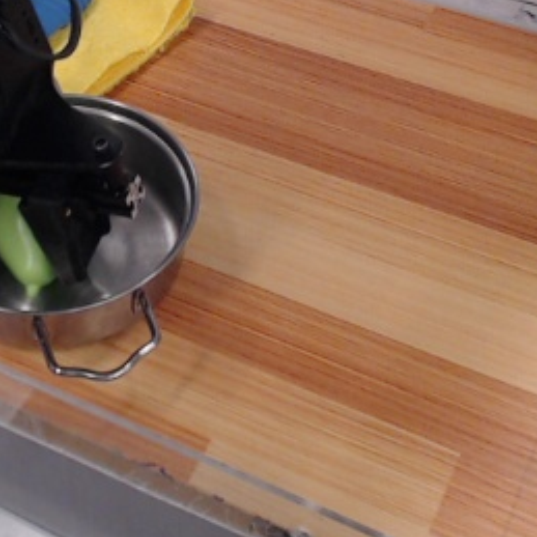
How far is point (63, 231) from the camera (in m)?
0.39
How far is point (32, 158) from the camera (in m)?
0.38
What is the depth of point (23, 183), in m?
0.40
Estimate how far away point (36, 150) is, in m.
0.38
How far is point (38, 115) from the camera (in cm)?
38.5
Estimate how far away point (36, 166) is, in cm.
37.5
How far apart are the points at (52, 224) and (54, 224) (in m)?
0.001
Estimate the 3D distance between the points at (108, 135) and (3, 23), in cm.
4.5
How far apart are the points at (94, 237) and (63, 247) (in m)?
0.03
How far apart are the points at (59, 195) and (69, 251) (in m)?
0.03
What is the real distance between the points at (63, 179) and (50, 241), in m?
0.03
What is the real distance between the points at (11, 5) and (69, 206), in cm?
6.3
